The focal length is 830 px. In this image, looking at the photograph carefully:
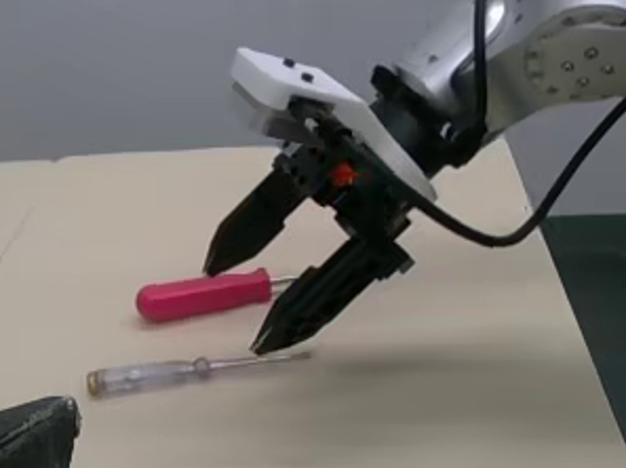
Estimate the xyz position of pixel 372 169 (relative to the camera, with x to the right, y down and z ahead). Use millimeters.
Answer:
(27, -27, 376)

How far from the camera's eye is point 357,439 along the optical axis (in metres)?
0.42

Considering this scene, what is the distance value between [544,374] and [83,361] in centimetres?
26.8

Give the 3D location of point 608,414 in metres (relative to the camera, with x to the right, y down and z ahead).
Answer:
(0.156, 0.095, 0.429)

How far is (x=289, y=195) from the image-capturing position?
1.391 feet

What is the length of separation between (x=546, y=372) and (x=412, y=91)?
178 millimetres

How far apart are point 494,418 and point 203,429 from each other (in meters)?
0.15

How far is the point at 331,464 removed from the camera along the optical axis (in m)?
0.41

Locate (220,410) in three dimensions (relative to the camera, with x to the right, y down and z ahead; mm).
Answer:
(-50, 97, 446)

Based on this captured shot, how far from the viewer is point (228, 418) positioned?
1.439 feet

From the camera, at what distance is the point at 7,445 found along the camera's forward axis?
7.6 cm

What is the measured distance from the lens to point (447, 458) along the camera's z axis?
0.41 meters

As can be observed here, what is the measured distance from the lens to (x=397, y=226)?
1.301ft

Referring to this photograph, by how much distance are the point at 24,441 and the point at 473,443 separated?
0.36 meters

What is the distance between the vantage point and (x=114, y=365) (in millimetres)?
482

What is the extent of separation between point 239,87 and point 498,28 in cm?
11.9

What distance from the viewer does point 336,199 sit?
0.39 m

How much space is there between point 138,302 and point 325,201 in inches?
6.77
